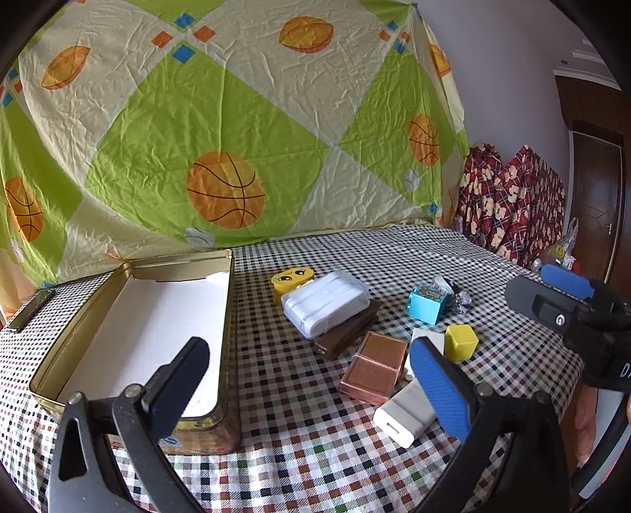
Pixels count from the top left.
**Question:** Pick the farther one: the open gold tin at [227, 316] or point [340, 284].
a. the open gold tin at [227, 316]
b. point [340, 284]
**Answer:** b. point [340, 284]

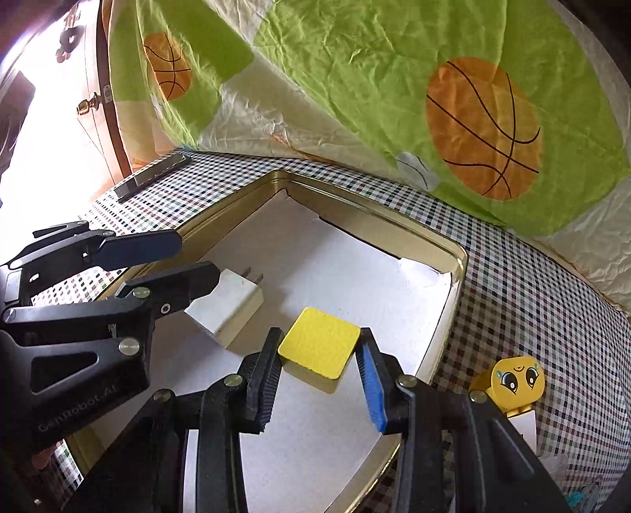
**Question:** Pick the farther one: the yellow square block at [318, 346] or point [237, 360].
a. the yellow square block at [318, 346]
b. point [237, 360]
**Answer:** b. point [237, 360]

